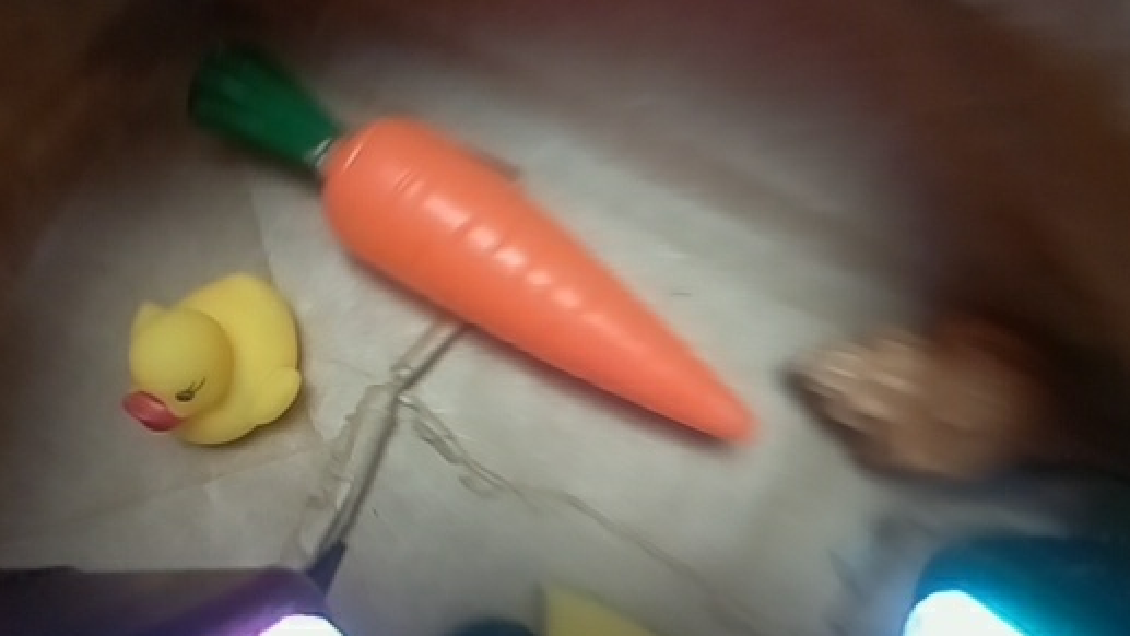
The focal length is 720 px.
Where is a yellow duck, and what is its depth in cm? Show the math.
Pixel: (215, 359)
Opposite edges: (132, 391), (296, 336)
Span in pixels = sqrt((296 - 132)^2 + (391 - 336)^2) = 173 px
True span ≈ 3.1 cm
Distance = focal length * true span / span in pixels = 720 * 3.1 / 173 = 12.9 cm
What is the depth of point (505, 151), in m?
0.16
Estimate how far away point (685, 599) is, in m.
0.15
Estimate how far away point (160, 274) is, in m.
0.15
